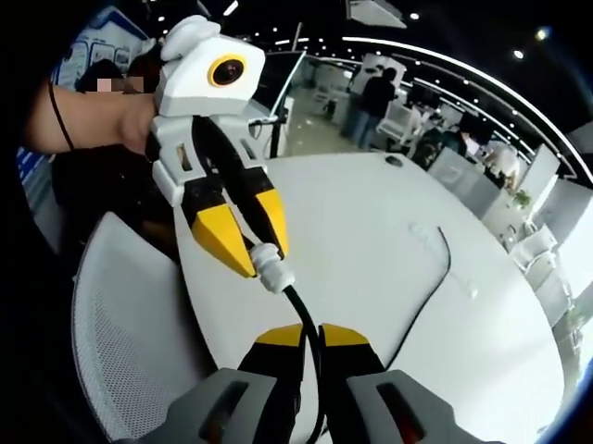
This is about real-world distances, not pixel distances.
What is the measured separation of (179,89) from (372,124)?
10.978ft

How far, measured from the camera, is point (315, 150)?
8.579ft

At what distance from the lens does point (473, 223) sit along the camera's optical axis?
693 millimetres

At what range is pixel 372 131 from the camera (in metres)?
2.813

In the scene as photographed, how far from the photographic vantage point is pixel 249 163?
5.41 inches

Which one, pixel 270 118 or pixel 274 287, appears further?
pixel 270 118

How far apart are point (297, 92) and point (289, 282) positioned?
5.233 meters

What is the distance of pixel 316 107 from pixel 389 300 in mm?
4766

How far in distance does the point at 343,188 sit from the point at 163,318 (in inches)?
22.54

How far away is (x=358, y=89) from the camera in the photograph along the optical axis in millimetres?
2699

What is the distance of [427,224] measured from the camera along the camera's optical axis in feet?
1.871

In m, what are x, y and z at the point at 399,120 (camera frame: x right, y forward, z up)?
(1.368, 2.297, 1.599)

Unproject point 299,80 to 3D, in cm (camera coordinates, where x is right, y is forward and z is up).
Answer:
(-15.4, 382.8, 374.5)

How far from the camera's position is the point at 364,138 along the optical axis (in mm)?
2949

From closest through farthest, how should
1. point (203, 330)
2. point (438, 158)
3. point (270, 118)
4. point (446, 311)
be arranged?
point (203, 330)
point (446, 311)
point (270, 118)
point (438, 158)

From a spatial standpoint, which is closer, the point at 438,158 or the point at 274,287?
the point at 274,287

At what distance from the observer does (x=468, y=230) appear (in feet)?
2.062

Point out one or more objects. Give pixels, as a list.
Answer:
- white mesh chair [120,341]
